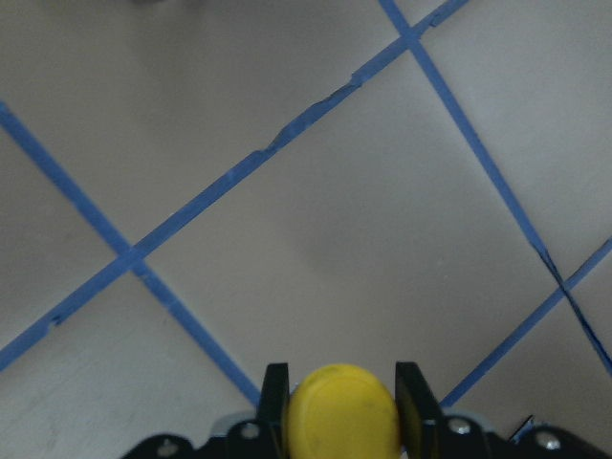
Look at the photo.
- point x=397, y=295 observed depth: 0.33 m.
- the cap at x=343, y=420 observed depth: 0.14 m.
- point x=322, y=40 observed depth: 0.30 m.
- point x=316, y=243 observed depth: 0.31 m.
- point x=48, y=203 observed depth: 0.26 m.
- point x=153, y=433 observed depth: 0.29 m.
